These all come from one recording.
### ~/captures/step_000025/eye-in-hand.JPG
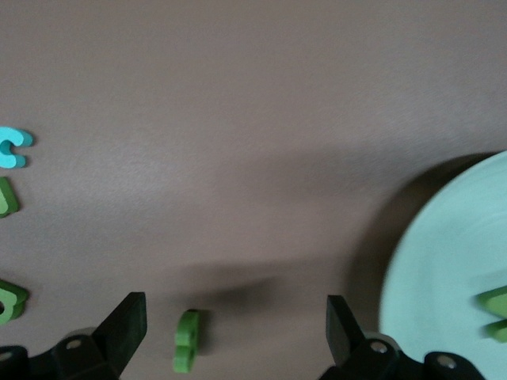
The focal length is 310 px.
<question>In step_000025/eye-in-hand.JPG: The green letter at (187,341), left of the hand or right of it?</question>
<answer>left</answer>
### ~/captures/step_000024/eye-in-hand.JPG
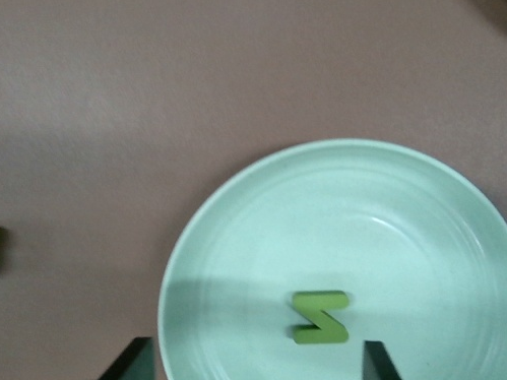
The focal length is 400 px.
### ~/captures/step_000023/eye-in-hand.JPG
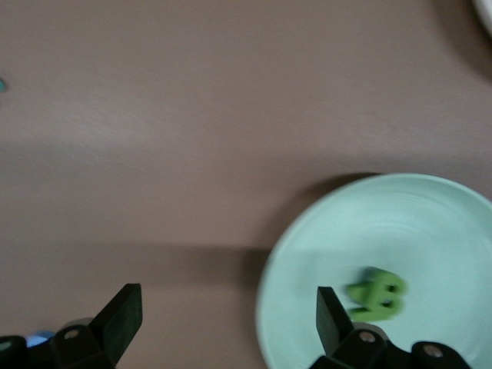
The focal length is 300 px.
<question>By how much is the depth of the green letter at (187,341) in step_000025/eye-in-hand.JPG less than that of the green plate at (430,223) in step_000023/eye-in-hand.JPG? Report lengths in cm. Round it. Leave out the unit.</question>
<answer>4</answer>
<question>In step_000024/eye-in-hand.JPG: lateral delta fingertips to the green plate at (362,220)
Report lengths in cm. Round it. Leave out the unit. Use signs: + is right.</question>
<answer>5</answer>
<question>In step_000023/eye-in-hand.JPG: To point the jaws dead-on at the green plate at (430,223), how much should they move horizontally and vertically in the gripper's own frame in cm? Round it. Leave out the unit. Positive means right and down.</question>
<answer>[15, -3]</answer>
